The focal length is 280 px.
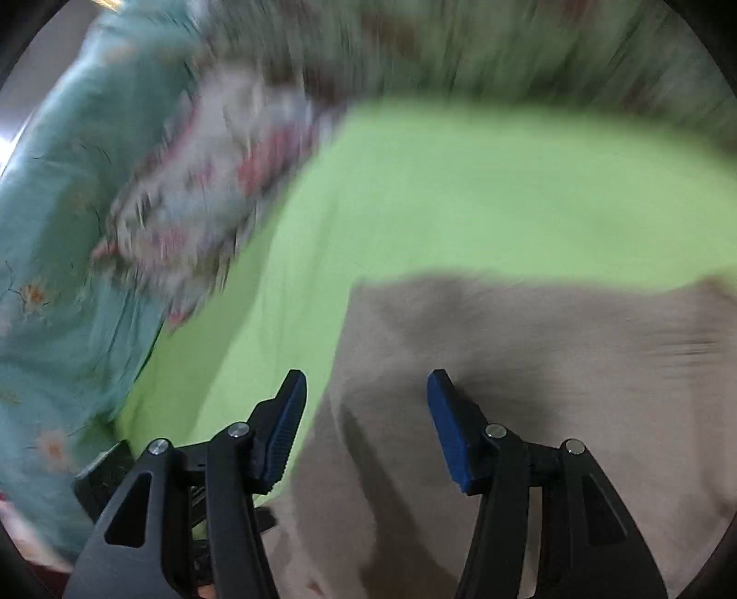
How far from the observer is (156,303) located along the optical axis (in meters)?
0.415

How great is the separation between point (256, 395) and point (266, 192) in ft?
0.771

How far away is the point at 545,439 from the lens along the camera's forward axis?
0.092 metres

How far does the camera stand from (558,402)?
0.094 m

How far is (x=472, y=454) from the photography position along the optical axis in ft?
0.226

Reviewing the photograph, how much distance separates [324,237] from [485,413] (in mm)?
195

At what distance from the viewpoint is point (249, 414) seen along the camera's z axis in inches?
9.48

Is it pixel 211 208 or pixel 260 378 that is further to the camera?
pixel 211 208

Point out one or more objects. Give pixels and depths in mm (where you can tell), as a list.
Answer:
- beige garment (530,369): 104 mm
- teal floral cloth (60,277)

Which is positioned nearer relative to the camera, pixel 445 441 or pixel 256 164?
pixel 445 441

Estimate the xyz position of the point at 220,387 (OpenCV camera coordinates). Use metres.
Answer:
(-0.165, 0.099, 0.289)

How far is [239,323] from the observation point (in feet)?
1.017

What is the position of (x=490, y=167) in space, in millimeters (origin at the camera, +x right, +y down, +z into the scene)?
(87, -91, 163)

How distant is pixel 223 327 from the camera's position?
0.334 m

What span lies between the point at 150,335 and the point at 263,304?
31.0cm

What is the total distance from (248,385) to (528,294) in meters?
0.253

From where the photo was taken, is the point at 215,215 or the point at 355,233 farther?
the point at 215,215

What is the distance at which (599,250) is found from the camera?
10.9cm
